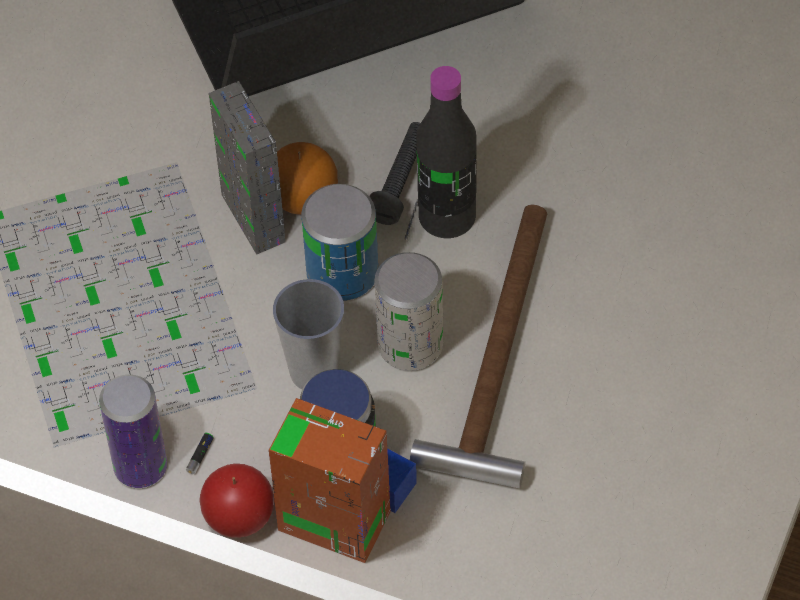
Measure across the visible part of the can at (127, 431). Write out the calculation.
Physical size ~ 5.2 cm
Endpoints: (106, 436), (160, 426)
Size in the image = sqrt((160 - 106)**2 + (436 - 426)**2) = 55 px
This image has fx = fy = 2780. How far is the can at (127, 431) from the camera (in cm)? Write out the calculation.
Depth = focal length * physical size / size in the image = 2780 * 5.2 / 55 = 262.8 cm
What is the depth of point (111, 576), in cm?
210.4
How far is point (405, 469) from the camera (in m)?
2.68
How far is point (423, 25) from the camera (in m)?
2.98
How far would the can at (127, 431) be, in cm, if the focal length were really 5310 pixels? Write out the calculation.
Depth = focal length * physical size / size in the image = 5310 * 5.2 / 55 = 502.0 cm
